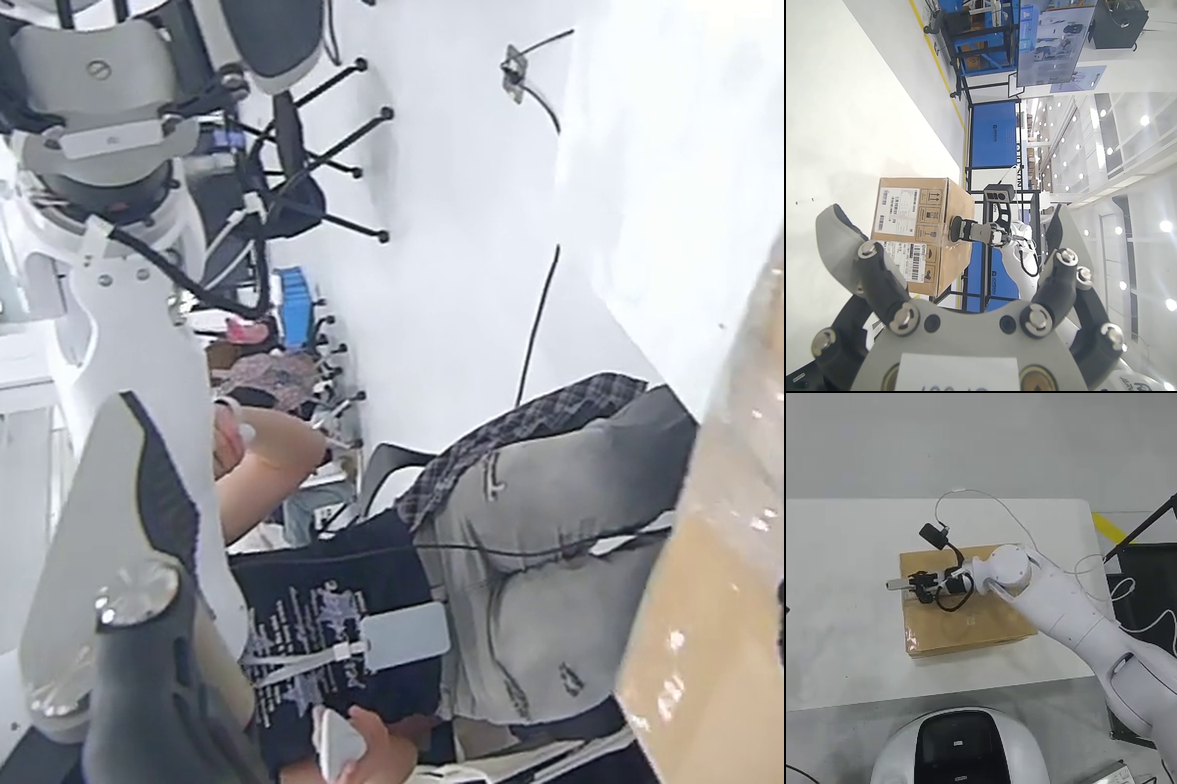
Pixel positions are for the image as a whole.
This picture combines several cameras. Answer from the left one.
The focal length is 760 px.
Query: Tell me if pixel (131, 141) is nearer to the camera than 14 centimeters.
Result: no
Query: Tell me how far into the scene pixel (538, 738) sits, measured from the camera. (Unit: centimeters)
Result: 123.2
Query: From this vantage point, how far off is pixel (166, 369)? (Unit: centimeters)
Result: 45.7
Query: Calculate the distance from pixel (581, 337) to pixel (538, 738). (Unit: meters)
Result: 0.957
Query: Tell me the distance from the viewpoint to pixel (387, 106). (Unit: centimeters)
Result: 286.6
